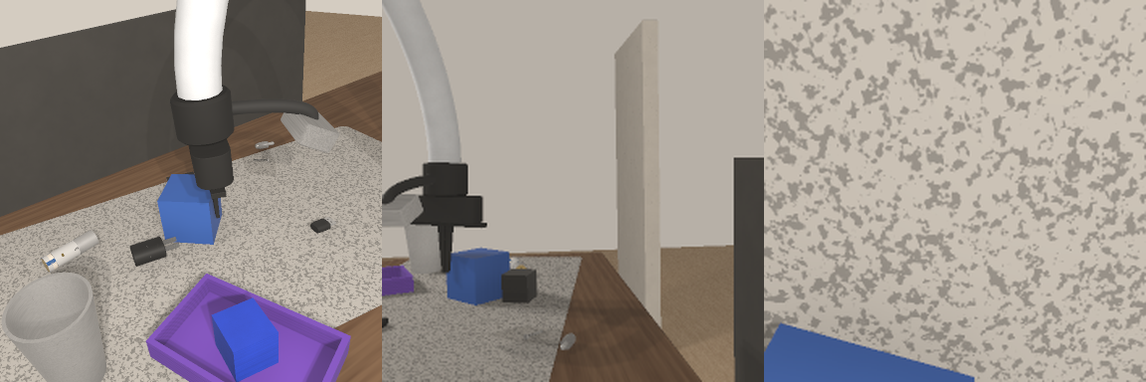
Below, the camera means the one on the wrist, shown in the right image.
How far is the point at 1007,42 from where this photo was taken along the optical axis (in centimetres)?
12.1

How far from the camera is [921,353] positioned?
15.3 cm

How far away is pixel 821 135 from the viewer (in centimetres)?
12.9

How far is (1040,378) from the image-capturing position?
0.156m

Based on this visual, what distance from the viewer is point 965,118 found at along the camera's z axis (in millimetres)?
127

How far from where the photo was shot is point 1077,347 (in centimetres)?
15.2
